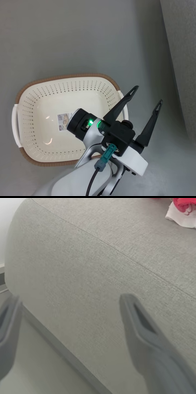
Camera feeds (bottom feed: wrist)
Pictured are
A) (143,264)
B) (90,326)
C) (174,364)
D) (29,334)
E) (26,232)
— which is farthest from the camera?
(29,334)

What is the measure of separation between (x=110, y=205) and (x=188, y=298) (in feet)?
0.722

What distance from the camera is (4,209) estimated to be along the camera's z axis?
61.1cm

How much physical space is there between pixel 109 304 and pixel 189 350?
12.2 cm

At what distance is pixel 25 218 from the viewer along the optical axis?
0.455 meters

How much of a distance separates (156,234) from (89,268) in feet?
0.374

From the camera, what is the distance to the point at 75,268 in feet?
1.280

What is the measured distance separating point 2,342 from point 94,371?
1.227 feet

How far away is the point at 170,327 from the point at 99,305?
0.109 meters

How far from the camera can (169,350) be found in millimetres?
82

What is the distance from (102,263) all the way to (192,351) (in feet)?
0.548

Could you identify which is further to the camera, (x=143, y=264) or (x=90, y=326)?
(x=90, y=326)

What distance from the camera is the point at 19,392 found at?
506 mm

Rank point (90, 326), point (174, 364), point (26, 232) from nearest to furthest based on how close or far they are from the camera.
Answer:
1. point (174, 364)
2. point (90, 326)
3. point (26, 232)

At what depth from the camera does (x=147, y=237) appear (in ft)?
1.212

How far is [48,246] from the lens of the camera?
419 millimetres

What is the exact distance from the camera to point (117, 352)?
1.249 ft

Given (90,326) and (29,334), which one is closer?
(90,326)

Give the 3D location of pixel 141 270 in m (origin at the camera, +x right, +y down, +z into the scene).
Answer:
(0.060, -0.036, 0.339)

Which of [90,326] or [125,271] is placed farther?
[90,326]

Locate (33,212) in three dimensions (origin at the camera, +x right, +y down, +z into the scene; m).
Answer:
(-0.121, -0.158, 0.444)

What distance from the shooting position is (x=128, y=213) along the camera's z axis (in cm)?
41.4

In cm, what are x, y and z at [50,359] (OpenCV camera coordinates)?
(-11.5, 15.3, 58.8)
